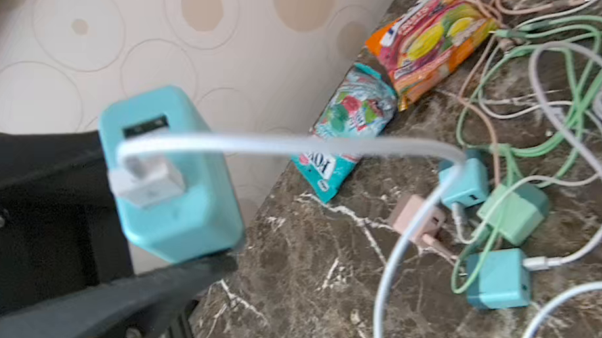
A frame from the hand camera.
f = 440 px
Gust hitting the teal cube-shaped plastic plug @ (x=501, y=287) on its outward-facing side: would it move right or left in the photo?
Left
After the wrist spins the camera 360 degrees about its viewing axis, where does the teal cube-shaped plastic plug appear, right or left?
Right
